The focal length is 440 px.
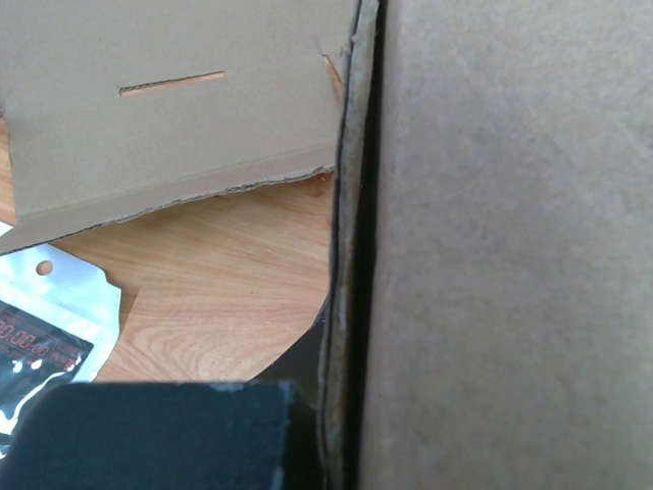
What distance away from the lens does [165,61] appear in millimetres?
265

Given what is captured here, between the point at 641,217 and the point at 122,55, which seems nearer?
the point at 641,217

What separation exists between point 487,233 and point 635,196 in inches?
0.81

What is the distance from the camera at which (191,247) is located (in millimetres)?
236

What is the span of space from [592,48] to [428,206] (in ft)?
0.115

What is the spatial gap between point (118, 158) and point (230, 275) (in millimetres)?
89

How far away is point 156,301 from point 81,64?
147 millimetres

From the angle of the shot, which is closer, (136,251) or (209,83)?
(136,251)

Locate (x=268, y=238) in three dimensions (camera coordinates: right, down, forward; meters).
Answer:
(-0.030, -0.003, 0.239)

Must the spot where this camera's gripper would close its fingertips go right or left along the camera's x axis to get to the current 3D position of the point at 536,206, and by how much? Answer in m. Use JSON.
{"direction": "right", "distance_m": 0.018}

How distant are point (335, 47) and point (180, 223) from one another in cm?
14.3

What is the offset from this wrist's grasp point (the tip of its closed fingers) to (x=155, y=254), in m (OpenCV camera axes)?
(-0.097, -0.014, 0.085)

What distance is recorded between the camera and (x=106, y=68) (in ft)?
0.860

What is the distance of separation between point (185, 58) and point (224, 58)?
0.075ft

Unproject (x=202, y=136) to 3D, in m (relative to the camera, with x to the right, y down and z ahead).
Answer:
(-0.069, -0.061, 0.252)

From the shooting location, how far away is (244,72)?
0.266 metres

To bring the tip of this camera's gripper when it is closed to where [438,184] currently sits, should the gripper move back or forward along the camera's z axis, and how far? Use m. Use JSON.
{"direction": "back", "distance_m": 0.092}

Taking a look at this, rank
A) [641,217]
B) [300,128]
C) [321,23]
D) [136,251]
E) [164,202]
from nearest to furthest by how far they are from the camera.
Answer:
[641,217], [164,202], [136,251], [300,128], [321,23]

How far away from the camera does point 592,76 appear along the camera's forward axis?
60 millimetres

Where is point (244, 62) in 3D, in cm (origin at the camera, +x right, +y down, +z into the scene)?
(-4.9, -10.9, 26.8)

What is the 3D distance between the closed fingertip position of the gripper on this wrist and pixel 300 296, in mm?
85

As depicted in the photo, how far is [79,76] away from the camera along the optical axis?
0.260m

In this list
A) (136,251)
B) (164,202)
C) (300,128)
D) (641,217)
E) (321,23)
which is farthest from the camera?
(321,23)

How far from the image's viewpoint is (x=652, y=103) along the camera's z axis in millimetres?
58

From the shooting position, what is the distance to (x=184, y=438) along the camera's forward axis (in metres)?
0.031

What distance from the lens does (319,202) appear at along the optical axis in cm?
24.6

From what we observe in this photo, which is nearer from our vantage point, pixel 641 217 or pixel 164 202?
pixel 641 217
